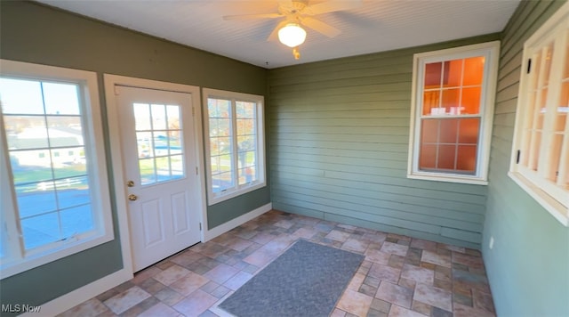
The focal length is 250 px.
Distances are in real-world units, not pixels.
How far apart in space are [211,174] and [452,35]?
3.48 meters

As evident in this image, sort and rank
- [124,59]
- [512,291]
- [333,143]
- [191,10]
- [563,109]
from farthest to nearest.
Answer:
[333,143] > [124,59] > [191,10] > [512,291] > [563,109]

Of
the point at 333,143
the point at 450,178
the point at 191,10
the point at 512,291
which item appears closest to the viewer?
the point at 512,291

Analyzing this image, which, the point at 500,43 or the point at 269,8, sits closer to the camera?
the point at 269,8

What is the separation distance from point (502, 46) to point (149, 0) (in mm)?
3498

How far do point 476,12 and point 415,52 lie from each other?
100 cm

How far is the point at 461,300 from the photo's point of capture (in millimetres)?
2299

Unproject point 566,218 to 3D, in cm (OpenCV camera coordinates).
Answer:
(122, 26, 108)

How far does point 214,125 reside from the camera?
3652 mm

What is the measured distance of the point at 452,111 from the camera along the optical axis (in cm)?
323

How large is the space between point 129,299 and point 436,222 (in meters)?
3.72

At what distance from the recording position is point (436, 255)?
3.11 metres

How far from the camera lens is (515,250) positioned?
184cm

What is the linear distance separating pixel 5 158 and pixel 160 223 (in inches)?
59.5

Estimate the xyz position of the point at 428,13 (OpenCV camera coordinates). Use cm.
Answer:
(132, -133, 230)

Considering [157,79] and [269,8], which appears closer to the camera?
[269,8]

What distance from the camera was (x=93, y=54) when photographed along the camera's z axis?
2.33m

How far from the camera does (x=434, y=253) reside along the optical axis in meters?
3.15

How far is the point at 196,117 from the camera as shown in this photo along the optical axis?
10.8 ft

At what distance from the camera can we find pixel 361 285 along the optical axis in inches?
101

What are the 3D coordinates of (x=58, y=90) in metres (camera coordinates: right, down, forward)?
(-1.98, -0.60, 2.19)

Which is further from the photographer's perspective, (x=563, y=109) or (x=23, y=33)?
(x=23, y=33)

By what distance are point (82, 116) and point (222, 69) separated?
1863 mm
